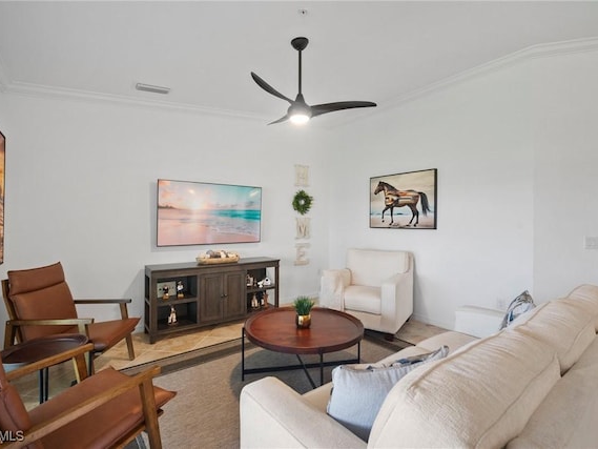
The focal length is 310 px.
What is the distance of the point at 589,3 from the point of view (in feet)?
7.55

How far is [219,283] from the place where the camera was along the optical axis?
12.1 ft

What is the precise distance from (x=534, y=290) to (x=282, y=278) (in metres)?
3.05

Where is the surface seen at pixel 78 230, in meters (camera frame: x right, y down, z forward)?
(-2.44, 0.07, 3.39)

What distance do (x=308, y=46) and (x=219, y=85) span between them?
3.96 ft

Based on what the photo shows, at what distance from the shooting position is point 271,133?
184 inches

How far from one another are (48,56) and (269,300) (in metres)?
3.65

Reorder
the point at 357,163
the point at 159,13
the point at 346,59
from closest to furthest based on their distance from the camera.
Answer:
the point at 159,13
the point at 346,59
the point at 357,163

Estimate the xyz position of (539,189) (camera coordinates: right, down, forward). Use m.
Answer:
(2.23, -0.32, 3.01)

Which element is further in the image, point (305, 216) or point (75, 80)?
point (305, 216)

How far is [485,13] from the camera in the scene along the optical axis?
236 centimetres

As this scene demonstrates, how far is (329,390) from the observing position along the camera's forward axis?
1.48 meters

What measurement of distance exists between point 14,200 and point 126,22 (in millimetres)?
2198

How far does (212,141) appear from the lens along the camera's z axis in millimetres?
4195

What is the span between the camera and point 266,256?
183 inches

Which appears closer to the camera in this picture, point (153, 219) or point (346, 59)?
point (346, 59)

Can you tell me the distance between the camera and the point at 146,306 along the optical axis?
143 inches

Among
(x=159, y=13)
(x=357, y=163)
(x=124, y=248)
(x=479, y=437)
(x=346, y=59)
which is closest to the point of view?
(x=479, y=437)

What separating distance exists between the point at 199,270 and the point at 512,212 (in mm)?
3330

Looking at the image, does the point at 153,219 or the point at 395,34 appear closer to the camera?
the point at 395,34

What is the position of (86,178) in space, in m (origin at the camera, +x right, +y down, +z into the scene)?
(-2.38, -0.52, 3.44)

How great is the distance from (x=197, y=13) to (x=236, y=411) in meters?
2.78

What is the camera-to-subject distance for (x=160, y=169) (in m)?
3.83
